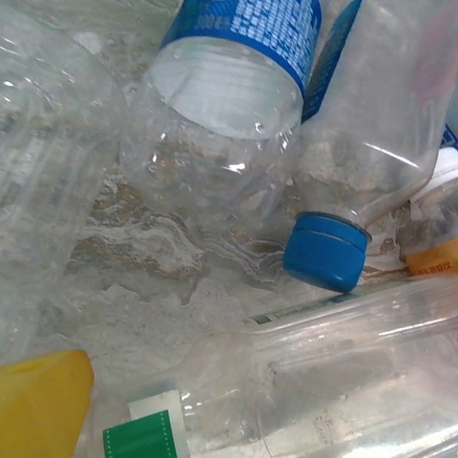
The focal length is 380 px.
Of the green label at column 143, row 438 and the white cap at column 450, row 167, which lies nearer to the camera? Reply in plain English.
Checking the green label at column 143, row 438 against the white cap at column 450, row 167, the one with less depth is the green label.
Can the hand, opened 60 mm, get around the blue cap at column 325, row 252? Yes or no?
Yes.
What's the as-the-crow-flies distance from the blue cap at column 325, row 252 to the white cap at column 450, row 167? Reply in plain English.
From the blue cap at column 325, row 252 to the white cap at column 450, row 167 it is 83 mm.
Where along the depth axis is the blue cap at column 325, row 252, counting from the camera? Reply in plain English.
From the lens, the blue cap at column 325, row 252 is about 135 mm away.
